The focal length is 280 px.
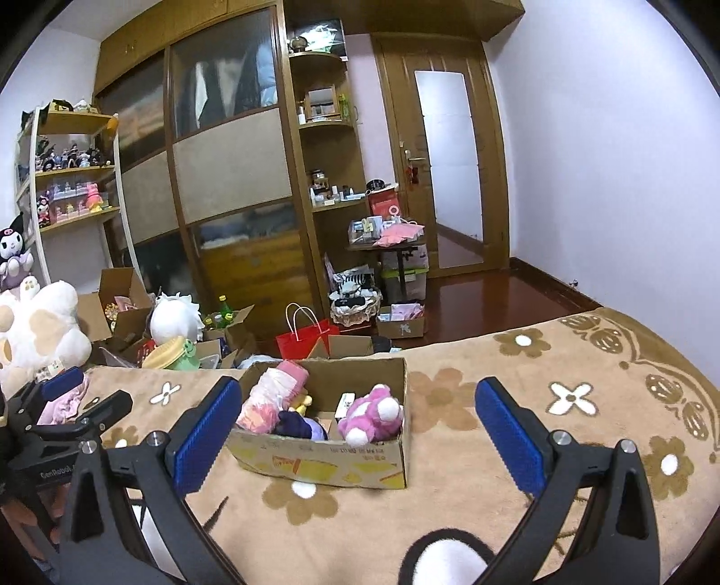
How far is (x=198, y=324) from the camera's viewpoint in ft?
3.267

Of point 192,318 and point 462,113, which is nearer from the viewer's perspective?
point 192,318

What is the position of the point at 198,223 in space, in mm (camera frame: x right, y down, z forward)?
(-873, -411, 1296)

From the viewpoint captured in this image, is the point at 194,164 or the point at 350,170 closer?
the point at 194,164

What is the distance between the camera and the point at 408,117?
1652 mm

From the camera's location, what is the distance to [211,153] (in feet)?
3.775

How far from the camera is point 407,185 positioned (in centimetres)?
183.6

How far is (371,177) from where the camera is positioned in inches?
70.47

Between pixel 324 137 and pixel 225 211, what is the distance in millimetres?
690

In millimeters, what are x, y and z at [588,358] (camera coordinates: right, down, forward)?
(438, 113, 386)

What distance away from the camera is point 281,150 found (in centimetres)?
118.3

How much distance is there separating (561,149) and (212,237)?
2173 millimetres

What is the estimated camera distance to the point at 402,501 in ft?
0.882

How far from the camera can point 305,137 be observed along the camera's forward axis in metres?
1.286

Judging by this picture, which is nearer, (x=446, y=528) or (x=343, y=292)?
(x=446, y=528)

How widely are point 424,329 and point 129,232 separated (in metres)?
1.793

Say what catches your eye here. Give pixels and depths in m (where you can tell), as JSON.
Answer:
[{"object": "pink-and-white plush bear", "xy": [373, 413], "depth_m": 0.247}, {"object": "tan flowered blanket", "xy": [562, 396], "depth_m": 0.338}, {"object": "cardboard box", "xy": [324, 463], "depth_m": 0.277}, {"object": "dark purple plush", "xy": [299, 425], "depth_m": 0.304}, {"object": "large cream plush", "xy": [35, 328]}]

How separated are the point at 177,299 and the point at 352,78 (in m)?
1.789
